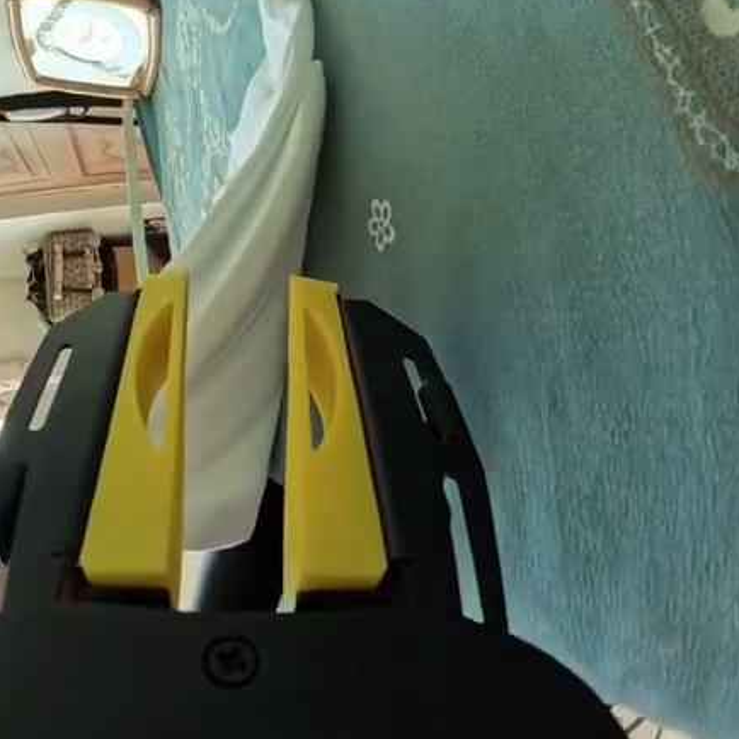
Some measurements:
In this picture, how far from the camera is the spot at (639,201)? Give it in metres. roughly 0.097 metres
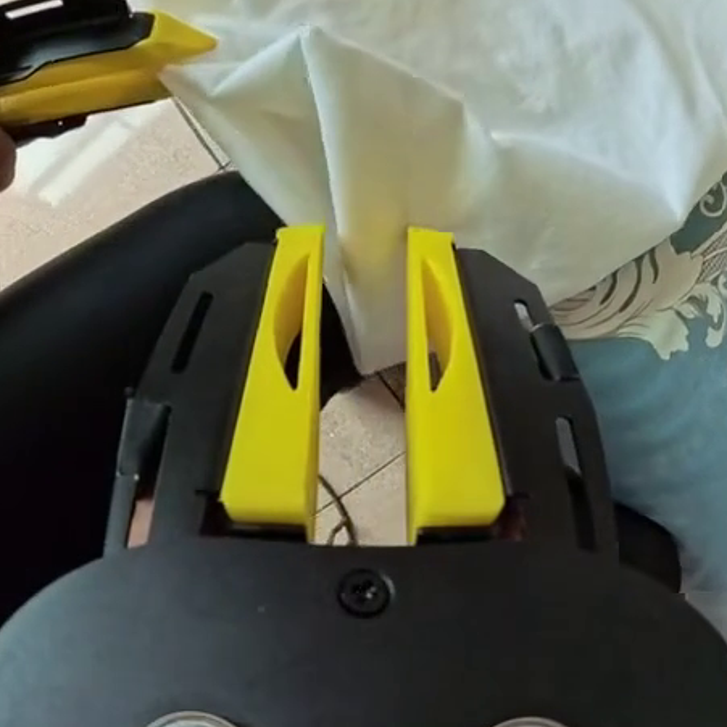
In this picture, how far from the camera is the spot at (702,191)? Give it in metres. roughly 0.212 metres
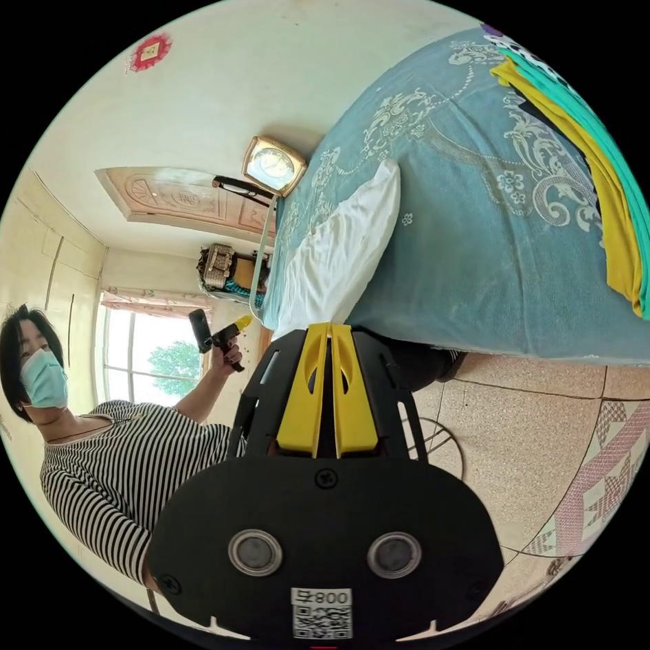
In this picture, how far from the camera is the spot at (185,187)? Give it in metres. roughly 1.148 metres
